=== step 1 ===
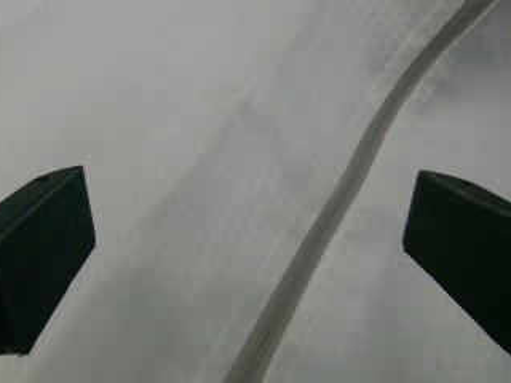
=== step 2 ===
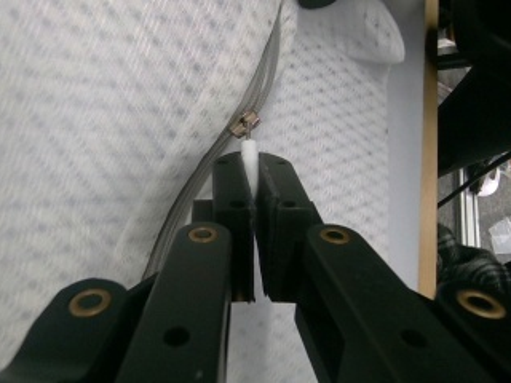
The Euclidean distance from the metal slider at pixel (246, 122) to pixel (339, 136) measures 5.5 cm.
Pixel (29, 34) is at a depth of 12.0 cm.
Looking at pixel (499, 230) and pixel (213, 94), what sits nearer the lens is pixel (213, 94).
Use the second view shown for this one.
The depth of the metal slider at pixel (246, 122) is 14.1 cm.
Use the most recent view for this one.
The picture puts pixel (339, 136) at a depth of 17.4 cm.
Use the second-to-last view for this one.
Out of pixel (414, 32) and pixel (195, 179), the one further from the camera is pixel (414, 32).
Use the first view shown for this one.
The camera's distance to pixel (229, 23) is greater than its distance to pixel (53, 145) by 5.5 cm.
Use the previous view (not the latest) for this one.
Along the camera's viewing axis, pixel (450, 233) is 7.6 cm out.
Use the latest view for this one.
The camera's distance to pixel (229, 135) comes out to 14.3 cm.
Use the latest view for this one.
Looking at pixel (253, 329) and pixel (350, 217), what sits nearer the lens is pixel (253, 329).
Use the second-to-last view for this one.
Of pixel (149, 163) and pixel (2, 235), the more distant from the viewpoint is pixel (149, 163).
